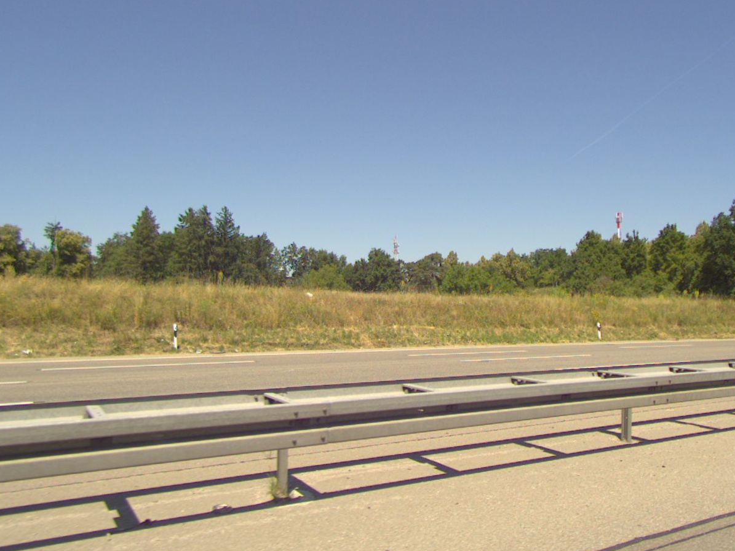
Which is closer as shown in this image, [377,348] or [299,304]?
[377,348]

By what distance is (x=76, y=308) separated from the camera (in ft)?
78.4

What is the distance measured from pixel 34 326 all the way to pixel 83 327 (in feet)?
5.40

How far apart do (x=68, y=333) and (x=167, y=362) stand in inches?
318

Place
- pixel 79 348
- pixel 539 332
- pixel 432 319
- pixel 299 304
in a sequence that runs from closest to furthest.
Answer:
pixel 79 348 → pixel 299 304 → pixel 432 319 → pixel 539 332

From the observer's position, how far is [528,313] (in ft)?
118

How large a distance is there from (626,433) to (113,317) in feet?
72.0

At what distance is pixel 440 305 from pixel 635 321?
15747 millimetres

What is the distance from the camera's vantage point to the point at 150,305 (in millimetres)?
25383

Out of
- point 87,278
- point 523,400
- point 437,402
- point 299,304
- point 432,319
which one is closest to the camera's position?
point 437,402

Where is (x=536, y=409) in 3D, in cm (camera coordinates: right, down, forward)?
(151, 115, 535)

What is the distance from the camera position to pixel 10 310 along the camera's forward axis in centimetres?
2259

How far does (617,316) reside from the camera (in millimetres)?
39945

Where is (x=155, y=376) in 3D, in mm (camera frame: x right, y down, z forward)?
(-4600, 2100, 13113)

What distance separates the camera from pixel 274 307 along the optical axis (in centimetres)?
2796

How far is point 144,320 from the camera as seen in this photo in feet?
81.7

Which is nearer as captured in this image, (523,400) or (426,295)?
(523,400)

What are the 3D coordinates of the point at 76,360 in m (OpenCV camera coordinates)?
(-8.42, 2.38, 17.59)

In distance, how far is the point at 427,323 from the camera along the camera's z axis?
3156cm

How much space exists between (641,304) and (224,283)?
97.8ft

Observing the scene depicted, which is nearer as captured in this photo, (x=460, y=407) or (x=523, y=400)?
(x=460, y=407)

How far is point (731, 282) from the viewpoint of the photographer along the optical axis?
3119 inches

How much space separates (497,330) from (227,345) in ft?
50.5
